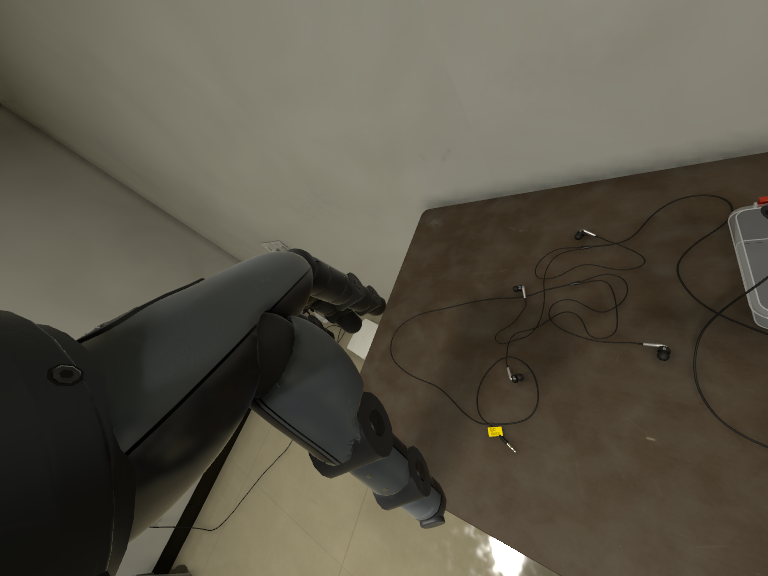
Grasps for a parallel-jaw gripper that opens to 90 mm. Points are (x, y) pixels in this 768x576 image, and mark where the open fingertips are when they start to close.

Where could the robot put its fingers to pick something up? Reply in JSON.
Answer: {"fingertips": [[643, 361], [664, 339]]}

